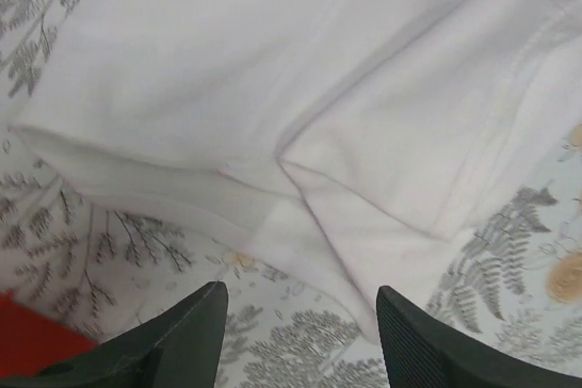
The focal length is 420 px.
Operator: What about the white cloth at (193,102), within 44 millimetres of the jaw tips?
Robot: nope
